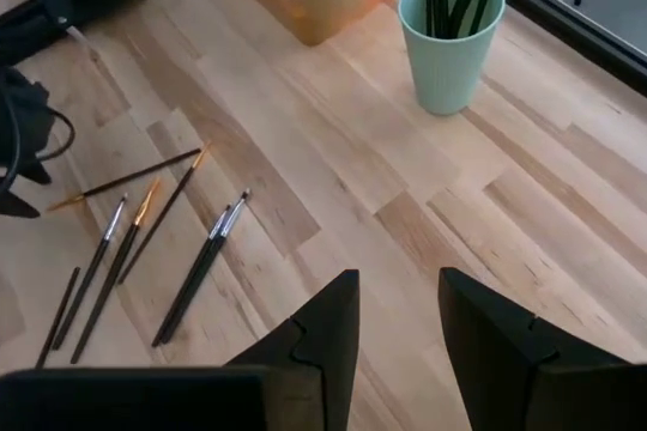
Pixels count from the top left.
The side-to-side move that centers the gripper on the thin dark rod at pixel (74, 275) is 28.9 cm to the left.
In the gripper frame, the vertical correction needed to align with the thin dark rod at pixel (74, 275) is 12.6 cm down.
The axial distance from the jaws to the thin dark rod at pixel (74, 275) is 22.5 cm.
